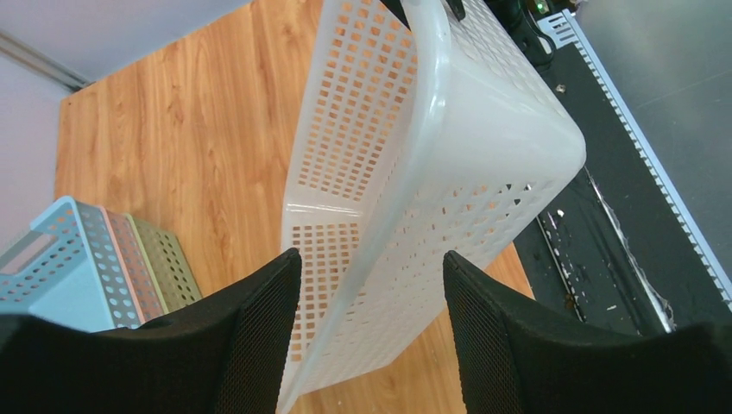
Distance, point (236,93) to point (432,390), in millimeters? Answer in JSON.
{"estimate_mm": 511}
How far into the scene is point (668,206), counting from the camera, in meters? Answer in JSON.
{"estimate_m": 0.367}
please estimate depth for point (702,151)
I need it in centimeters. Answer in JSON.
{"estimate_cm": 37.2}
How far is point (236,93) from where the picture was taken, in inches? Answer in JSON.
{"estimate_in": 23.3}
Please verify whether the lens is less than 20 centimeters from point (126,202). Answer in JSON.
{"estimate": false}
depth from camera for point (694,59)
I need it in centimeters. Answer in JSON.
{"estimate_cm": 39.8}
